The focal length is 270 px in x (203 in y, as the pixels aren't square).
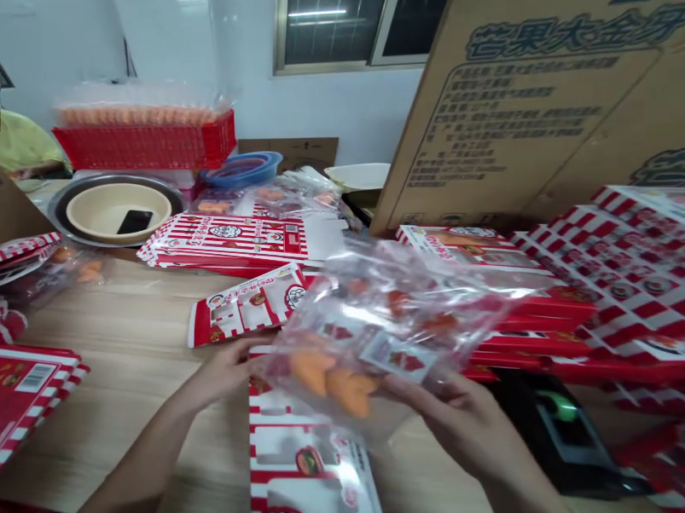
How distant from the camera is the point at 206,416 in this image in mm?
329

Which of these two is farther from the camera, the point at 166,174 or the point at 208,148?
the point at 166,174

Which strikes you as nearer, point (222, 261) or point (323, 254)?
point (222, 261)

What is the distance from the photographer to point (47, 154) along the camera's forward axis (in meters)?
0.922

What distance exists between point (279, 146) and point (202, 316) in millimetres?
1864

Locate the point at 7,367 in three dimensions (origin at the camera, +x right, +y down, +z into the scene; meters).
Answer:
(-0.416, 0.195, 0.224)

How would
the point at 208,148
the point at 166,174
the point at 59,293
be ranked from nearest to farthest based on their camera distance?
1. the point at 59,293
2. the point at 208,148
3. the point at 166,174

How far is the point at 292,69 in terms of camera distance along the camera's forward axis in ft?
5.124

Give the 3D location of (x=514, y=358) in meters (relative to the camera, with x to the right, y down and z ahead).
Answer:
(0.189, 0.160, 0.411)

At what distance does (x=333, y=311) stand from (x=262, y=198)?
0.619m

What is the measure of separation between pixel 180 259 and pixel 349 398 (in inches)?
17.46

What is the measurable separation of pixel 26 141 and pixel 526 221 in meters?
1.738

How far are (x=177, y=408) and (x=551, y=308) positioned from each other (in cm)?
39.4

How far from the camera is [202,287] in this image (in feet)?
1.780

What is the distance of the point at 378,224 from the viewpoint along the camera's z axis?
50.1 centimetres

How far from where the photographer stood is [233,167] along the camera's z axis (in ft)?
3.160

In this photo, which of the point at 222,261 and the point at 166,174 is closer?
the point at 222,261

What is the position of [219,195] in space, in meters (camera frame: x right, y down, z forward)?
(-0.381, -0.263, 0.791)

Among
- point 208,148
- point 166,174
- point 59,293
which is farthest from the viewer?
point 166,174

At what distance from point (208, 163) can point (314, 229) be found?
38.1 centimetres

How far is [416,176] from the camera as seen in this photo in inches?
17.33

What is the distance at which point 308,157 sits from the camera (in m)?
1.758

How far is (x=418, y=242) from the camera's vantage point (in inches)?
17.24
